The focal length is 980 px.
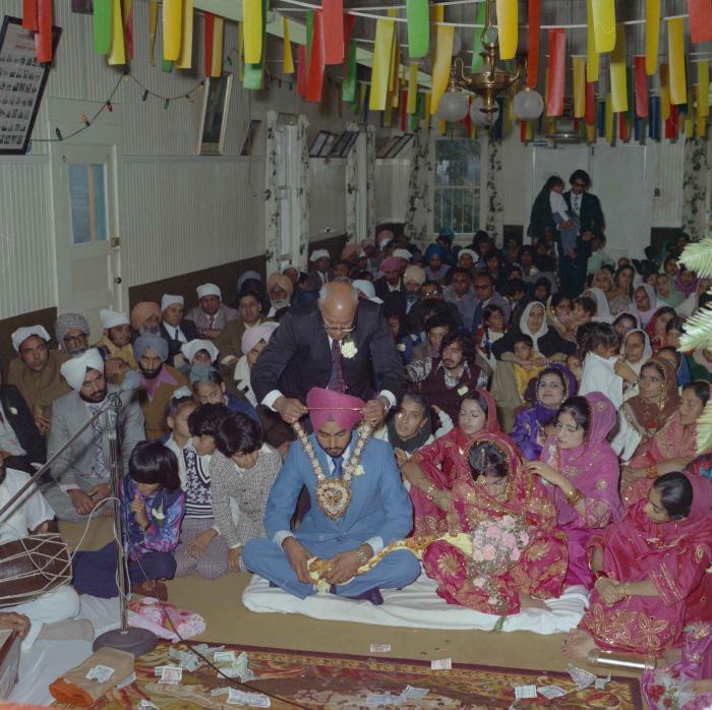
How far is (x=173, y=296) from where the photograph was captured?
7.86 m

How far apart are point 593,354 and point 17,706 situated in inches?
211

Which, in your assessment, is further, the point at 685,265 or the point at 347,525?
the point at 347,525

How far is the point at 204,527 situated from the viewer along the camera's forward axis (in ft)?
15.8

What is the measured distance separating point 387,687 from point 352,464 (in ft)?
3.56

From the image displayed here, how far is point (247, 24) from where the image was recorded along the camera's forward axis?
4242 millimetres

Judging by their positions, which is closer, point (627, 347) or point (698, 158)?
point (627, 347)

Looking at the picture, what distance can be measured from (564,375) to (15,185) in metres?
3.61

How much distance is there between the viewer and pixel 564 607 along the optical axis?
13.4 ft

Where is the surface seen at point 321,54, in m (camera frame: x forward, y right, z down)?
(5.01, -0.17, -1.54)

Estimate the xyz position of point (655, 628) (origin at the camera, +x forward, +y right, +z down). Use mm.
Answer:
(3766, 1152, 1050)

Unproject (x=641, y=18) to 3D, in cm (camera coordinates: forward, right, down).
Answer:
(754, 220, -259)

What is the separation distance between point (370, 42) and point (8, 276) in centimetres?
329

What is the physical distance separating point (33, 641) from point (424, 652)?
1.55m

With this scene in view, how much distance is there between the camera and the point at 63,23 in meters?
6.45

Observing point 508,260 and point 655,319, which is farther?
point 508,260

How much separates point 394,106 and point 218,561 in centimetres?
426

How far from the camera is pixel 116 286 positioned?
24.8ft

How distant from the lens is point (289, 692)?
352cm

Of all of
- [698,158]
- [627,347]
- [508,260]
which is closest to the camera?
[627,347]

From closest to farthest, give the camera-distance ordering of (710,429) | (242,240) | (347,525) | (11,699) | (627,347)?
(710,429), (11,699), (347,525), (627,347), (242,240)

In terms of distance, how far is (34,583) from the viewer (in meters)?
3.82

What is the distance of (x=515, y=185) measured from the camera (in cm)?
1523
